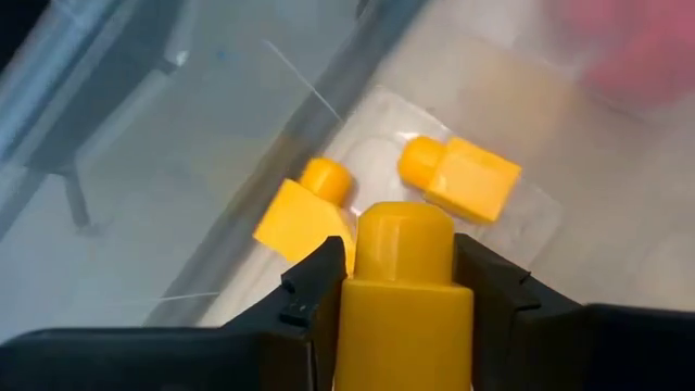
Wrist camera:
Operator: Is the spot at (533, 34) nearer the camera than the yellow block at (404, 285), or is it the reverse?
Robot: yellow block at (404, 285)
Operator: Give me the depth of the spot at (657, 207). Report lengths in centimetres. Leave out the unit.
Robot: 18.5
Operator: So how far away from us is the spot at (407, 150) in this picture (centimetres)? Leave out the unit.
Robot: 18.8
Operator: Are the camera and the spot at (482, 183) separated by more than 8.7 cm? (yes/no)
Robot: Yes
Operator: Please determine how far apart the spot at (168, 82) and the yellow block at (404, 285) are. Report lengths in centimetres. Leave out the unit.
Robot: 24.9
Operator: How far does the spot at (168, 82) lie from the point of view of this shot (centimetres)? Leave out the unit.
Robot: 25.2
